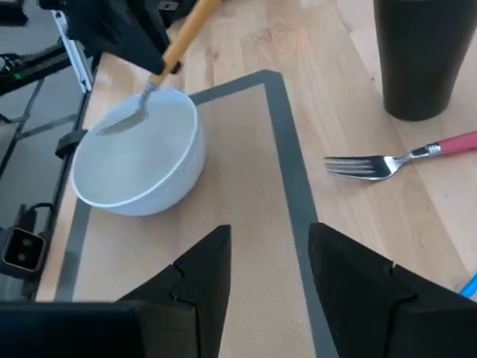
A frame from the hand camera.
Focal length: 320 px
For alignment with the black cup, would you move the gripper left or right?
Right
For alignment with the fork, would you move the gripper left or right?
Right
For alignment with the white bowl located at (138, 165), would you move the gripper left or right?
Left
